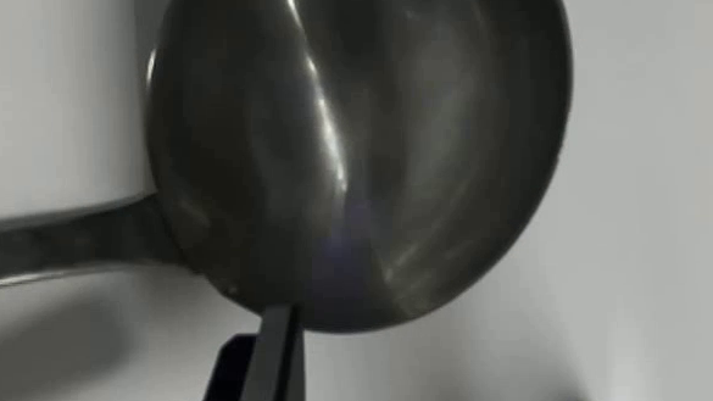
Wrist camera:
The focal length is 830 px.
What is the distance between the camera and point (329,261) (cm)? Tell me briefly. Point (329,261) sits about 16.9 cm away.
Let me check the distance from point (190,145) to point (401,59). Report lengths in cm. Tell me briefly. Straight line: 4.5 cm.
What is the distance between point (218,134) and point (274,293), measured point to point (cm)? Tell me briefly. About 3.4 cm, straight-line.
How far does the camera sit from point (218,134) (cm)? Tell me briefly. I'd estimate 16.6 cm.
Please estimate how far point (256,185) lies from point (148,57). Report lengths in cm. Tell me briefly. Approximately 4.1 cm.
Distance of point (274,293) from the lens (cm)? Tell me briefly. Estimated at 17.1 cm.
